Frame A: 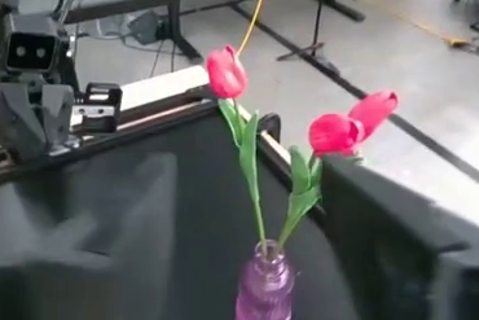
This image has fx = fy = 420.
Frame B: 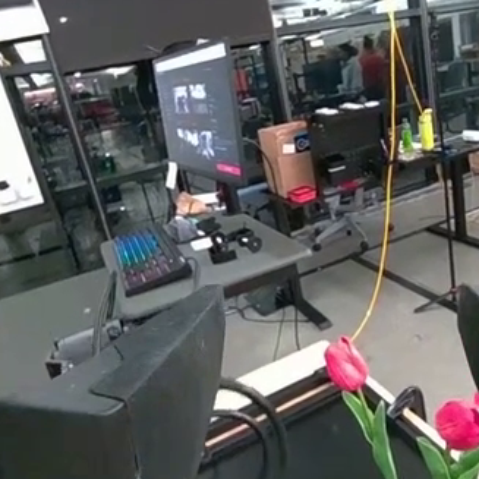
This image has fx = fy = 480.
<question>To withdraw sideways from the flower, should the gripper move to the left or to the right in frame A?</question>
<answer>left</answer>
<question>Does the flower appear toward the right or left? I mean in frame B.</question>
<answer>right</answer>
